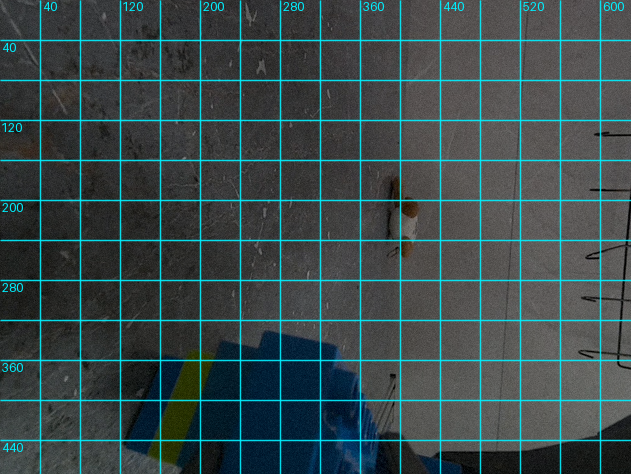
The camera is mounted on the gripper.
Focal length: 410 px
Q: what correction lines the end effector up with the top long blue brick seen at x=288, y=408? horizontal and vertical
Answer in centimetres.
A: left: 0.3 centimeters; up: 1.2 centimeters
